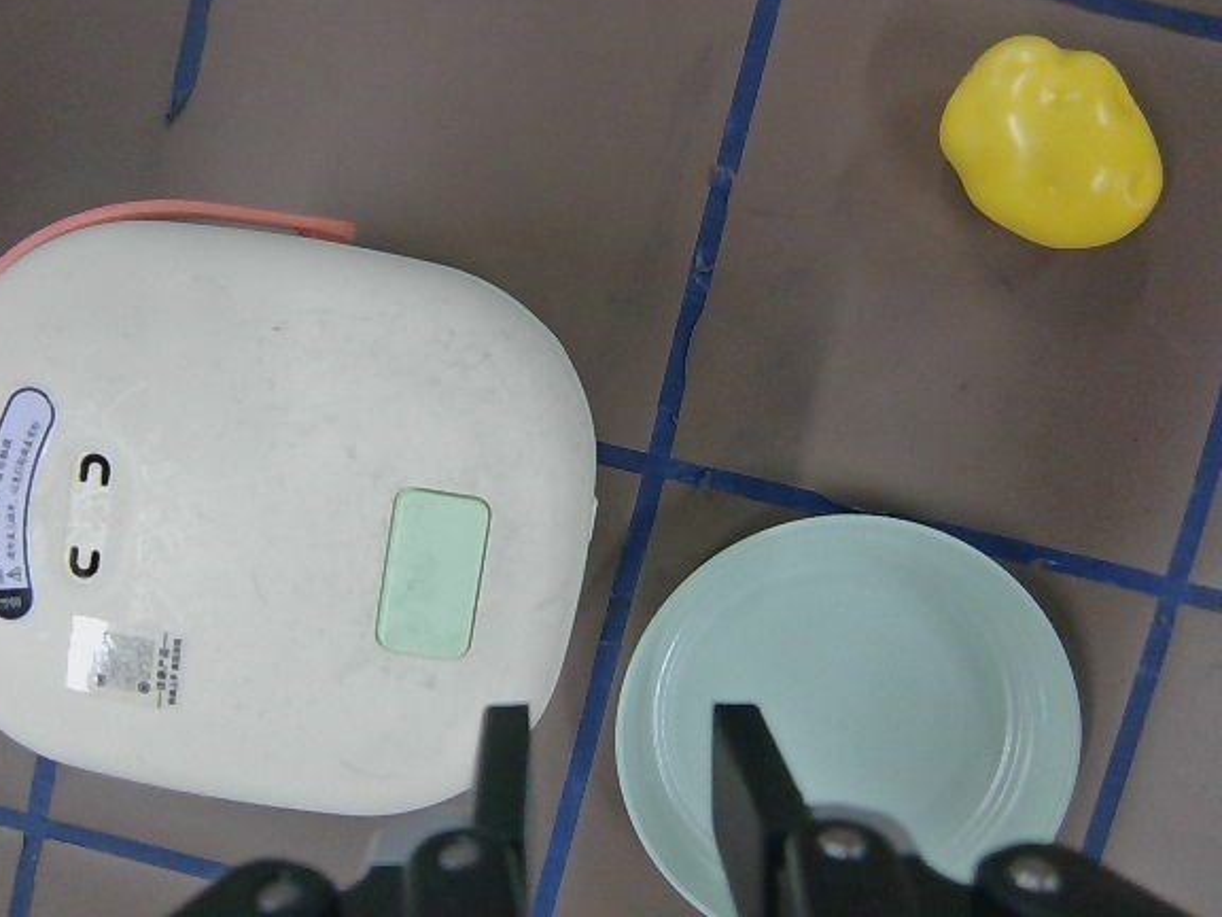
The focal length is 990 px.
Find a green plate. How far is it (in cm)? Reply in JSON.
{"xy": [904, 671], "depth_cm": 43.6}
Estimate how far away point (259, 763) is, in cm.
26.9
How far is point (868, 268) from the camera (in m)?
0.43
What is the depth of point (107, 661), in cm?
26.5
